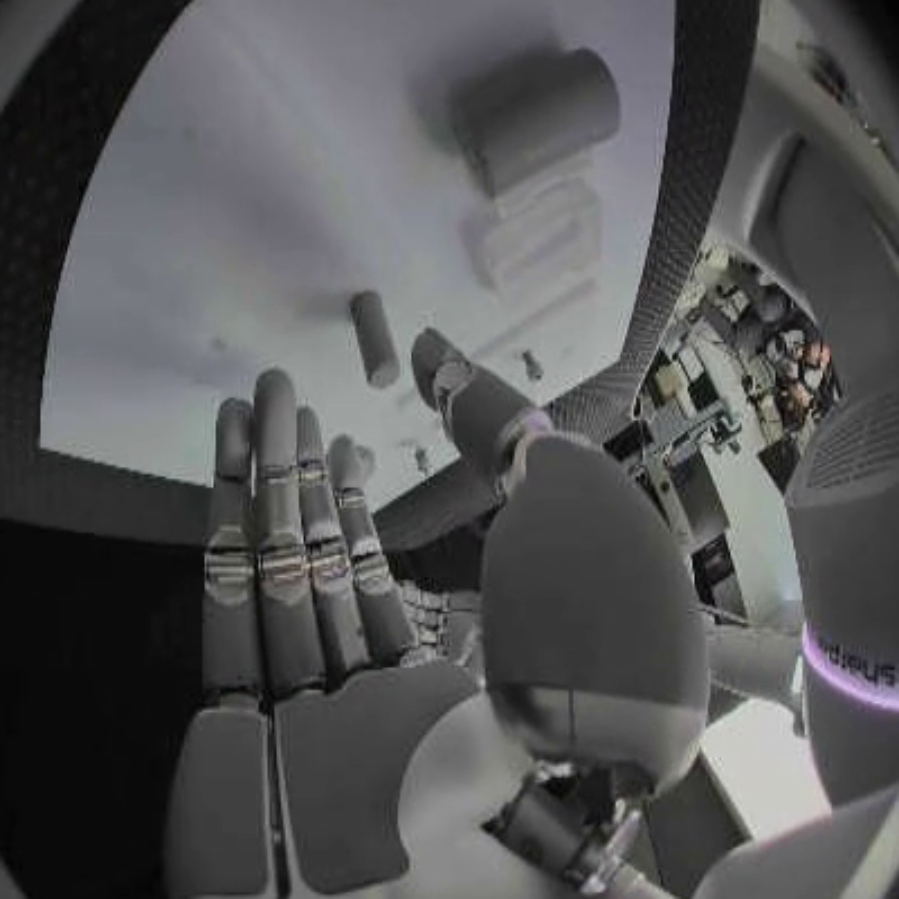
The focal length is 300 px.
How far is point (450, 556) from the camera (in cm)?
206.1
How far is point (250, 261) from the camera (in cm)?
10.2
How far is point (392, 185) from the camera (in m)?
0.102
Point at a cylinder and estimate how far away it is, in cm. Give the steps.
Position in the image: (367, 309)
Opposite edges: (363, 293), (386, 384)
Size in pixels = √((386 - 363)² + (384 - 293)²) = 94 px
Physical size ≈ 4.2 cm
Depth = focal length × physical size / size in pixels = 300 × 4.2 / 94 = 13.4 cm
